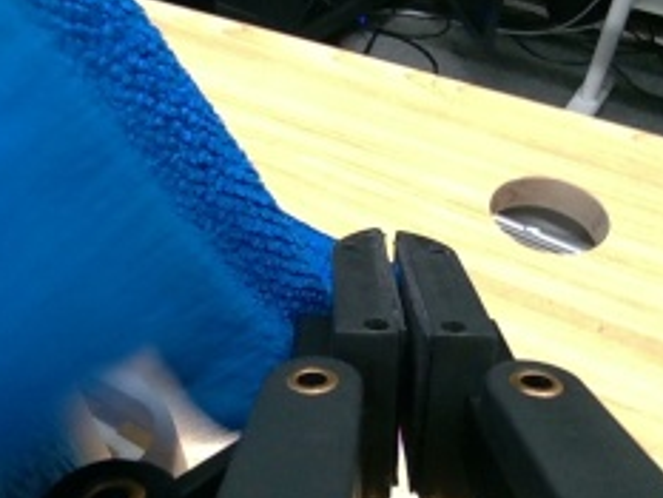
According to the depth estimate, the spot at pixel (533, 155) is 11.6 in from the camera.
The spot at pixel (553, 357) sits 8.3 in from the camera.
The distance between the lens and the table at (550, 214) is 11.2 in.
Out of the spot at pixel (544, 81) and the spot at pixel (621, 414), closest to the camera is the spot at pixel (621, 414).
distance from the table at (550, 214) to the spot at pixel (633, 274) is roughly 2.1 in
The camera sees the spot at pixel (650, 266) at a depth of 9.6 in.
